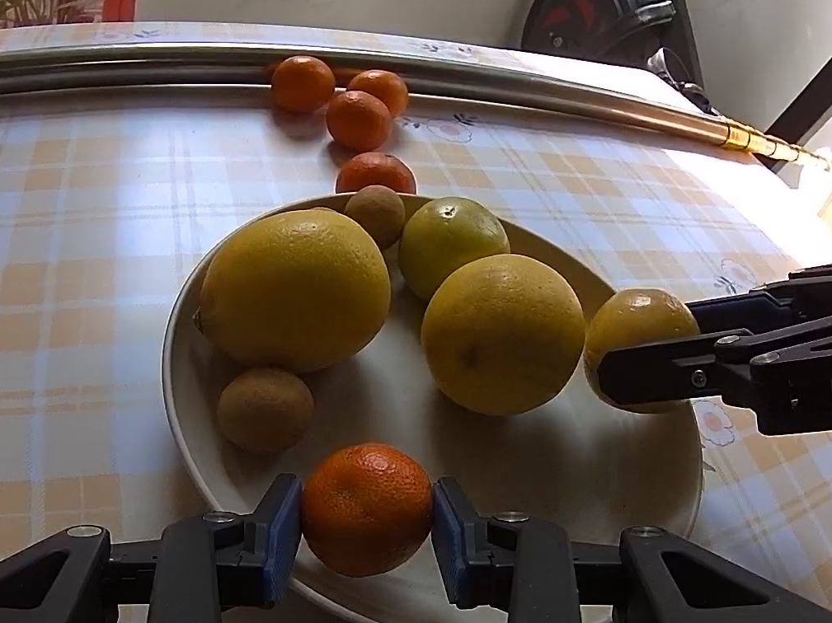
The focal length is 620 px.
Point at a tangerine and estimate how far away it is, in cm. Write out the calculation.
Pixel: (367, 502)
Endpoints: (366, 443), (366, 575)
Apparent span = 575 - 443 = 132 px
True span ≈ 3.2 cm
Depth = focal length · true span / apparent span = 620 · 3.2 / 132 = 15.0 cm
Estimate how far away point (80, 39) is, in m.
0.397
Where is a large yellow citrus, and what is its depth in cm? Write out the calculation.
Pixel: (293, 294)
Endpoints: (199, 304), (389, 280)
Apparent span = √((389 - 199)² + (304 - 280)²) = 192 px
True span ≈ 6.3 cm
Depth = focal length · true span / apparent span = 620 · 6.3 / 192 = 20.3 cm
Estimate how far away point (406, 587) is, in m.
0.169
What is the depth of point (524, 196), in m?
0.355
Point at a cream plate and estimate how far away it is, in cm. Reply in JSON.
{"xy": [596, 469], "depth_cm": 22.0}
